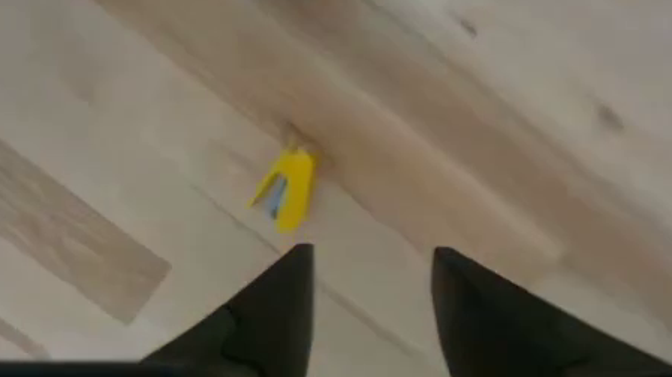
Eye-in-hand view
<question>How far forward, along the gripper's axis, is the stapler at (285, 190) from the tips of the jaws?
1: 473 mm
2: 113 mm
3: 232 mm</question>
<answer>2</answer>
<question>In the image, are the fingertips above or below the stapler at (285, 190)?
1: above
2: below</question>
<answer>2</answer>
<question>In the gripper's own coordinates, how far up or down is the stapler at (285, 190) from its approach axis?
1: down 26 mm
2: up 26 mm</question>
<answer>1</answer>
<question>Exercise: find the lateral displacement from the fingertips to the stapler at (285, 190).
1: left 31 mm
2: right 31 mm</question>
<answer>1</answer>
